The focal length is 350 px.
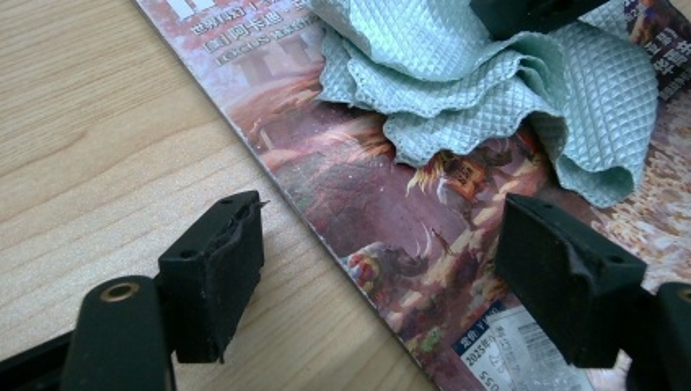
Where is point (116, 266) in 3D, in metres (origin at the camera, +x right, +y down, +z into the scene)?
(-0.064, 0.020, 0.099)

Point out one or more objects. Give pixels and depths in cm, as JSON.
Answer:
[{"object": "cloth", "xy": [489, 80], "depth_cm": 12.1}]

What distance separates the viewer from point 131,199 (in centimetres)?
10.8

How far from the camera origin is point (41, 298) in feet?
0.31

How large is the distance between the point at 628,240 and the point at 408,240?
72 millimetres

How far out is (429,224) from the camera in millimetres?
109

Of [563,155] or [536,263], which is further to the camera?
[563,155]

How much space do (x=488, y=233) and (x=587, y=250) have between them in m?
0.04

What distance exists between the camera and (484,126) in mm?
119

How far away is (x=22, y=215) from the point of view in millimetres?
102

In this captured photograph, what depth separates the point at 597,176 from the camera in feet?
0.39

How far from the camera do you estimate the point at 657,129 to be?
13.5 centimetres

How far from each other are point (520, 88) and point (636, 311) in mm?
83

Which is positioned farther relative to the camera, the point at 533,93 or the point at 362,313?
the point at 533,93

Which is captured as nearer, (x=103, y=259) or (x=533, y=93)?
(x=103, y=259)

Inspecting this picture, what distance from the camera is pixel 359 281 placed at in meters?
0.10

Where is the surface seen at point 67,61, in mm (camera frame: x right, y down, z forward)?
(-100, -49, 127)

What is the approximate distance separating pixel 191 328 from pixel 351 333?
1.86 inches
